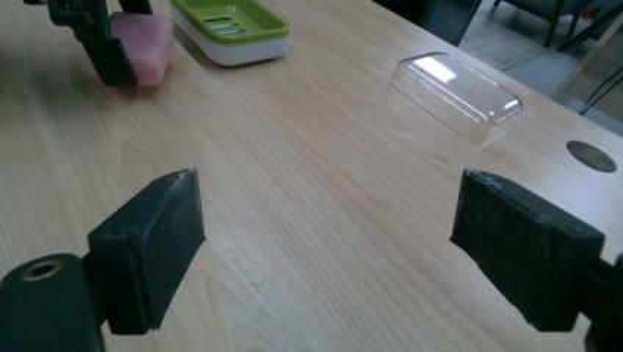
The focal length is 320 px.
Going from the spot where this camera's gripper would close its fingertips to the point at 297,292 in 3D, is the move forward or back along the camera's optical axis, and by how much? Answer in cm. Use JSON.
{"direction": "forward", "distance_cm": 7.0}

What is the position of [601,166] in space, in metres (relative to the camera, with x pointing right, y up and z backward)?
(0.300, 0.009, -0.328)

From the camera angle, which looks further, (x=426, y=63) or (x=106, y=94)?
(x=426, y=63)

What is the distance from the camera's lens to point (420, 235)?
226mm

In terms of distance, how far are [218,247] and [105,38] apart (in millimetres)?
163

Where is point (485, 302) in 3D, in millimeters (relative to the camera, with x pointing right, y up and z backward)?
(109, -80, -198)

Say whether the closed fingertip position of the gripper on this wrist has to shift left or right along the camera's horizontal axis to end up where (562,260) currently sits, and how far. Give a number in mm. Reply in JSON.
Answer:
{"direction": "right", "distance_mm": 43}

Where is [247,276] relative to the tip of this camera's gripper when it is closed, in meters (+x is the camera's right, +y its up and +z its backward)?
(-0.045, -0.052, -0.071)

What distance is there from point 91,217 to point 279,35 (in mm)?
247

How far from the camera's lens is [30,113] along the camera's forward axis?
244mm

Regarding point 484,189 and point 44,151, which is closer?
point 484,189

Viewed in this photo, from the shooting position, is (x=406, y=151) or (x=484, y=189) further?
(x=406, y=151)

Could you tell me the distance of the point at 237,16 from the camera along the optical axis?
39.6 centimetres

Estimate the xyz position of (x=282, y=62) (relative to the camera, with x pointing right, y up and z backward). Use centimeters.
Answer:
(-3.2, 12.9, -36.3)

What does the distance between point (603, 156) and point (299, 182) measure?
0.34 m

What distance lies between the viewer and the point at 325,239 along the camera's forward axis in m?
0.21

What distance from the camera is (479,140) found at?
0.31 metres

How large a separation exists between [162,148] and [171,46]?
0.11 m

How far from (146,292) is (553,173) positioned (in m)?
0.36

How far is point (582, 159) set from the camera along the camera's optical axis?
33.1 cm

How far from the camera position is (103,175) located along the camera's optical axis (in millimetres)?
216

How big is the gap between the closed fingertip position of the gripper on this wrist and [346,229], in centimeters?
11.1

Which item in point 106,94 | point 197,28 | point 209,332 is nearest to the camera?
point 209,332

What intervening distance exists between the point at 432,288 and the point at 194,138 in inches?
8.03

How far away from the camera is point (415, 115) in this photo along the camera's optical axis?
33.3cm

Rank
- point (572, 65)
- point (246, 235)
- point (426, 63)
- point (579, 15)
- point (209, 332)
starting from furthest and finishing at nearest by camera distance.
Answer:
1. point (579, 15)
2. point (572, 65)
3. point (426, 63)
4. point (246, 235)
5. point (209, 332)

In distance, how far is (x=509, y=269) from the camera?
7.9 centimetres
